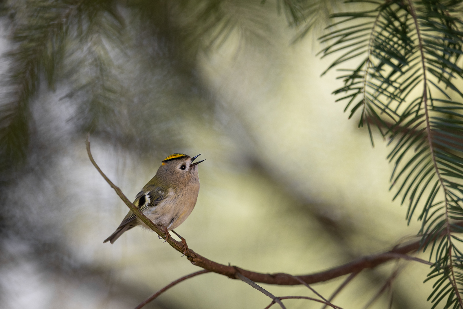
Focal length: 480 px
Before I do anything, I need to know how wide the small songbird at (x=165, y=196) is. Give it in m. 0.036 metres.
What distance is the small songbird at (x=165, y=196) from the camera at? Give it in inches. 12.7 inches.
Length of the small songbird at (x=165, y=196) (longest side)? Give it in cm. 8.4 centimetres.
